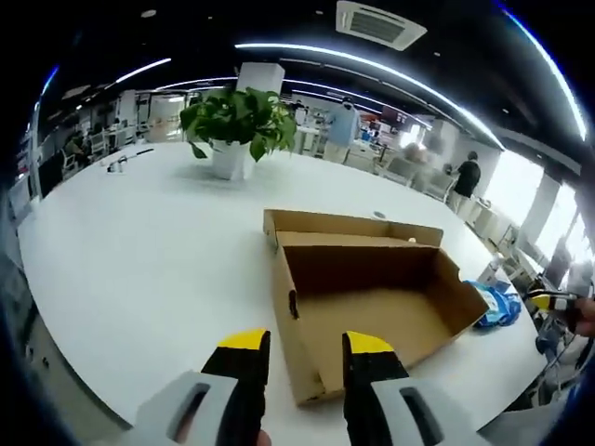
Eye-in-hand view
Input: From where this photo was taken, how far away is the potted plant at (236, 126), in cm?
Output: 41.6 cm
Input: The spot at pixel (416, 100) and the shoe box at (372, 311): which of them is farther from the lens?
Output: The spot at pixel (416, 100)
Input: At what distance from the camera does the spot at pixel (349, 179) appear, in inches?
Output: 32.1 in
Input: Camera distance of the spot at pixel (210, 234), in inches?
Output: 13.2 in
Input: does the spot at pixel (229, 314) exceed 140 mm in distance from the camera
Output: Yes
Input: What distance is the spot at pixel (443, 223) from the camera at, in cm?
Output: 71.4 cm
